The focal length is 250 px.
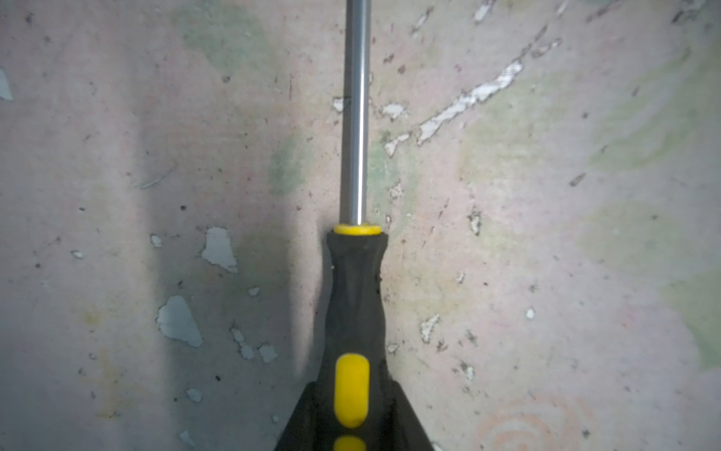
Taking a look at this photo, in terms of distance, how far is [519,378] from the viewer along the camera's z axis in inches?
3.45

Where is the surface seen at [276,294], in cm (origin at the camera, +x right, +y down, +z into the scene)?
(-2.8, 2.0, 9.1)

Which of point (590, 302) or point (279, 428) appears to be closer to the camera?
point (590, 302)

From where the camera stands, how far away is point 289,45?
7.4cm

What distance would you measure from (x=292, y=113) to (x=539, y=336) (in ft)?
0.345

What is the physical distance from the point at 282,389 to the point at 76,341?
0.090 m

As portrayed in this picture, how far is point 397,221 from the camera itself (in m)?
0.081

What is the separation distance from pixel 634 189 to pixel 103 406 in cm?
21.2

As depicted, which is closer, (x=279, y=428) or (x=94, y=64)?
(x=94, y=64)

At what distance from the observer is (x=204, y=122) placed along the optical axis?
82 millimetres

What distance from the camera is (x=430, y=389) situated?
9.2cm

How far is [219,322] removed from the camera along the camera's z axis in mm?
96

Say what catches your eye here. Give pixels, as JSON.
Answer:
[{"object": "screwdriver", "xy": [352, 304]}]

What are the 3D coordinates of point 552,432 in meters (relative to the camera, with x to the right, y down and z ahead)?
(0.072, 0.066, 0.091)

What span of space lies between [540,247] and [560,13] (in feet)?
0.196

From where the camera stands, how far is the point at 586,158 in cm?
7.2

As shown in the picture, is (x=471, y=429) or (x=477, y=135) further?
(x=471, y=429)

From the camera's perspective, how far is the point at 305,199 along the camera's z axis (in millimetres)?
83
